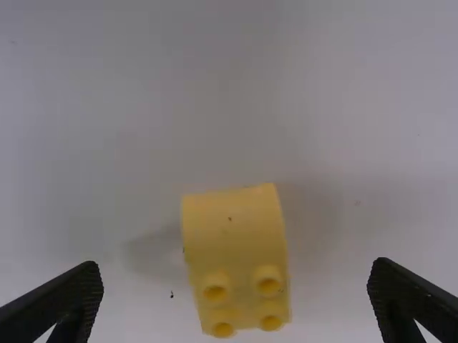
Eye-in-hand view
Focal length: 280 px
**Question:** Quick one: in the hand's frame, is the yellow studded block near 237,258 up or down from the tool line, and how far?
**Answer:** 1.2 centimetres up.

